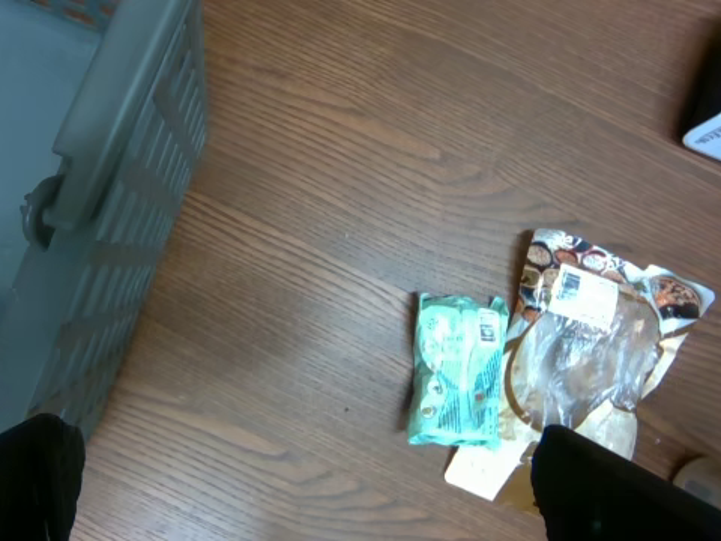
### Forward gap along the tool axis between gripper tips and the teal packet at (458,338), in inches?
~10.1 inches.

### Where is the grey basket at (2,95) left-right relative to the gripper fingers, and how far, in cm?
23.7 centimetres left.

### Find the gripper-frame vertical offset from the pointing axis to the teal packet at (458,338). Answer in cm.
14.7 centimetres down.

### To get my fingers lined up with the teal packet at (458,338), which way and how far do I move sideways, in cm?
12.5 centimetres right.

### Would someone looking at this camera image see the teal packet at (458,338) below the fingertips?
No.

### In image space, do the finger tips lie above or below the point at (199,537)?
Above.

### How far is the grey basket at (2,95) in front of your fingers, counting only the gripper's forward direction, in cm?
~33.3 centimetres.

